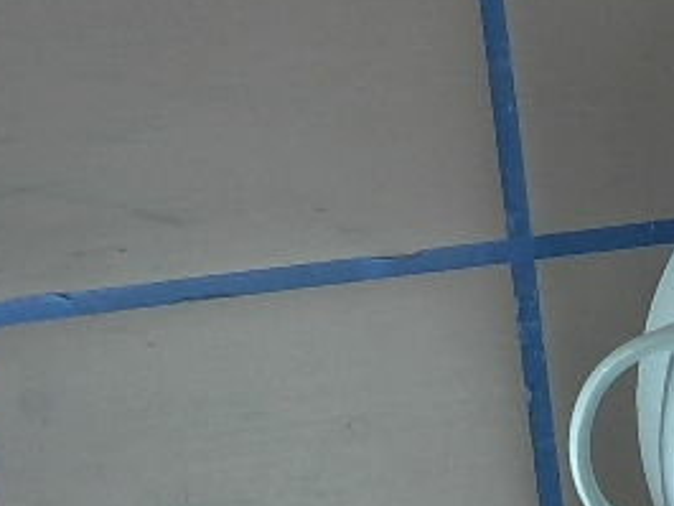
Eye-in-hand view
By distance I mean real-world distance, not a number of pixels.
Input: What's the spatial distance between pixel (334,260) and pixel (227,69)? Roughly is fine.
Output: 3 inches
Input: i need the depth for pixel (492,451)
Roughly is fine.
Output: 19 inches
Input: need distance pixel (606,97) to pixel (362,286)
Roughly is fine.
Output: 5 inches
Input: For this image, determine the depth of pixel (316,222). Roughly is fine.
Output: 19 inches
